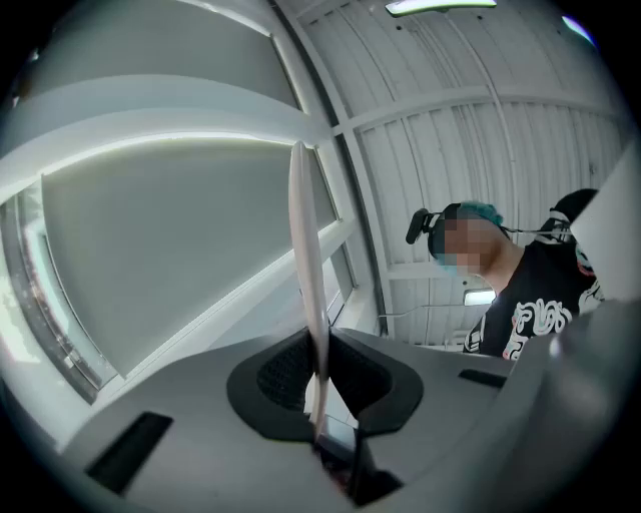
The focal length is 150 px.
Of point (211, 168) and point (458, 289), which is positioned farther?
point (458, 289)

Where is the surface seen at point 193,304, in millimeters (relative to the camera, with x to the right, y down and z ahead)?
(-555, 214, 524)

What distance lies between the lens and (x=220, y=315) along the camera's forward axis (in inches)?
22.26

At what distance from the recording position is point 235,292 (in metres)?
0.70

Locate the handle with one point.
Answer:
[304, 250]

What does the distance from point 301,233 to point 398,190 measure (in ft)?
6.04

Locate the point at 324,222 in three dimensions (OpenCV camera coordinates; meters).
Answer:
(0.021, -0.311, 1.447)

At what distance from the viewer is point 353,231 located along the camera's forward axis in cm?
161.6

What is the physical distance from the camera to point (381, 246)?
174.3 centimetres

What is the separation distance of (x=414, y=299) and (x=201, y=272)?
8.343 feet

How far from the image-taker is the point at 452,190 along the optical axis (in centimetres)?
125.2

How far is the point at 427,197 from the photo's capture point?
4.672 ft

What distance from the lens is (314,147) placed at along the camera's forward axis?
1354mm

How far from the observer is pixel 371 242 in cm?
190.0

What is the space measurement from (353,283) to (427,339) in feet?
6.75

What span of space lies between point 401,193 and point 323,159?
0.94 m

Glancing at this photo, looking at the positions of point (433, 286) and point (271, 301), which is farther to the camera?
point (433, 286)

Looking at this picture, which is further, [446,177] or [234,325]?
[446,177]
